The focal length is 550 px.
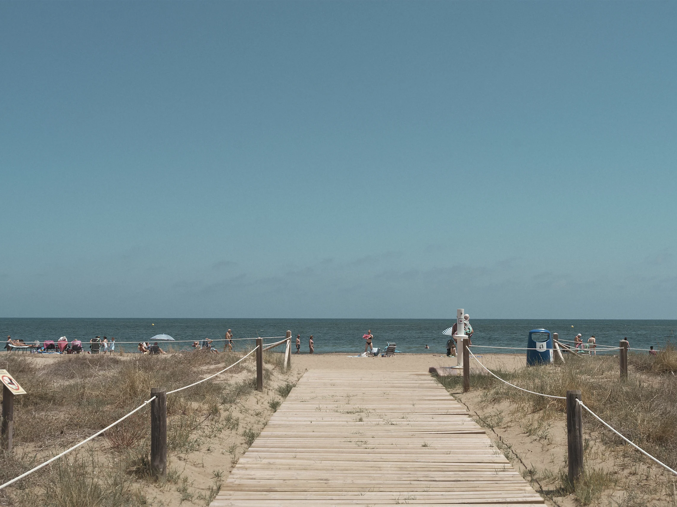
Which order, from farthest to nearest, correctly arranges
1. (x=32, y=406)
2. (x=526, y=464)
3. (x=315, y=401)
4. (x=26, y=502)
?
1. (x=315, y=401)
2. (x=32, y=406)
3. (x=526, y=464)
4. (x=26, y=502)

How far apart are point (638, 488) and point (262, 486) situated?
4149 mm

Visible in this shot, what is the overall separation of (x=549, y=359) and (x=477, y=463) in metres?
9.96

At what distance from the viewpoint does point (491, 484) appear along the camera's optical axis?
6237 mm

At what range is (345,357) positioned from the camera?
2785 cm

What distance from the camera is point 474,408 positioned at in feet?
35.2

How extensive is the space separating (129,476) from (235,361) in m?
8.43

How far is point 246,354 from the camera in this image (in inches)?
576

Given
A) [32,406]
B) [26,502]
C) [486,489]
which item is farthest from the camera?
[32,406]

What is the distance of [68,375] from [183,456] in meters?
7.56

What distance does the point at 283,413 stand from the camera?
1025 cm

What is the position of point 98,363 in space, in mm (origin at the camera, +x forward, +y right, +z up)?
(14905, -6487, -2997)

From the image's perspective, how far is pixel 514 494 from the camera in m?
5.89

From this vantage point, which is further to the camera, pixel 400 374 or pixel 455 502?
pixel 400 374

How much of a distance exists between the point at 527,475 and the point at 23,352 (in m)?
20.8

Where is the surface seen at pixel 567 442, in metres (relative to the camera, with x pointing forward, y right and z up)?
(7.48, 3.15, -2.61)

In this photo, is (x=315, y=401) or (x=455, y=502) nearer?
(x=455, y=502)

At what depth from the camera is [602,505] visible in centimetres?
554

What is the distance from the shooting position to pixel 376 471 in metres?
6.79

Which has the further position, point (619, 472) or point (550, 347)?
point (550, 347)

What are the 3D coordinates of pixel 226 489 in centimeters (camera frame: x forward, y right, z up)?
(617, -126, -266)

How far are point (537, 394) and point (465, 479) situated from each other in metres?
2.76

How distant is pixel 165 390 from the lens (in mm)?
6459
